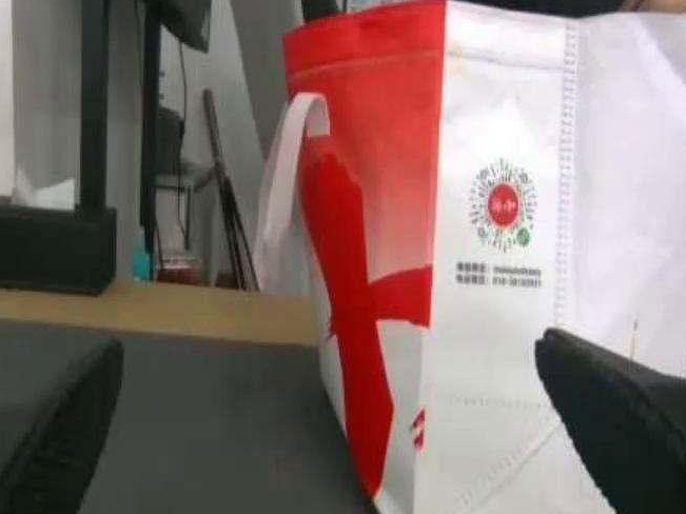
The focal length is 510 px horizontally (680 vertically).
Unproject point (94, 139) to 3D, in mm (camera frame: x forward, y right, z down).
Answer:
(928, -463, -164)

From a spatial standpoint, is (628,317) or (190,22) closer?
(628,317)

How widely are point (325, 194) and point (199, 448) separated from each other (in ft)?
0.665

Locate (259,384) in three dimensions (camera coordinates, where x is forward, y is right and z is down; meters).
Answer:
(0.575, -0.095, 0.110)

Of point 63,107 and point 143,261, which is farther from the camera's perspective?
point 143,261

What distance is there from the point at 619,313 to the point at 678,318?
0.042m

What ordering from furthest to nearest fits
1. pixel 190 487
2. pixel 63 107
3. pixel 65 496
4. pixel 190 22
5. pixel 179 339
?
pixel 190 22, pixel 63 107, pixel 179 339, pixel 190 487, pixel 65 496

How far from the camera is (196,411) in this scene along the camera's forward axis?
1.625 ft

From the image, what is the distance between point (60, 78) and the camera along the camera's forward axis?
3.222ft

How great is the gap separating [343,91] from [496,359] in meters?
0.168

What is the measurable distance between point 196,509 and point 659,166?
35.8 centimetres

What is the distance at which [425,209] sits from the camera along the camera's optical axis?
337mm

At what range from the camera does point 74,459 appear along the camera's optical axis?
89 mm

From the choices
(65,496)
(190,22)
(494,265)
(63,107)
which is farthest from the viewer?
(190,22)

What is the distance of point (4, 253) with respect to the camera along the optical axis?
736 millimetres

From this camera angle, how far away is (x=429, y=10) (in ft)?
1.085

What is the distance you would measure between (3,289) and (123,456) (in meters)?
0.481

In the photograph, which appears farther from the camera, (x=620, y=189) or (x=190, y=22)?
(x=190, y=22)

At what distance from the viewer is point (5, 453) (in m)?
0.072

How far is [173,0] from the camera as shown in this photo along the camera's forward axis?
3.494ft

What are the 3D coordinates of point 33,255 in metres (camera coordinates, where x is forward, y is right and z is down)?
(0.746, -0.474, -0.002)

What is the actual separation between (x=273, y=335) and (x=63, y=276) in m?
0.340

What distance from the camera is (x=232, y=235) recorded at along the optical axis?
2.984 metres
